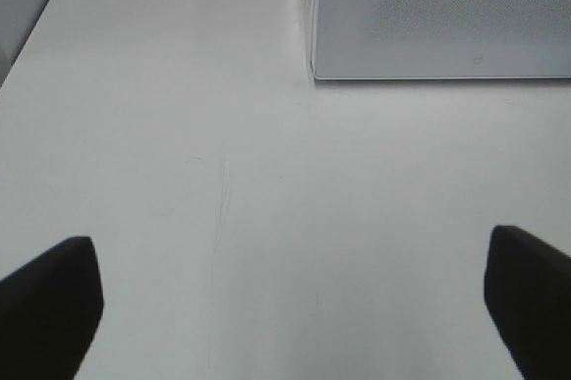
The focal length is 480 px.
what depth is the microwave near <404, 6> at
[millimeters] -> 473 mm
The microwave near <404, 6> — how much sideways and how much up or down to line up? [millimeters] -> right: 108 mm, then up: 33 mm
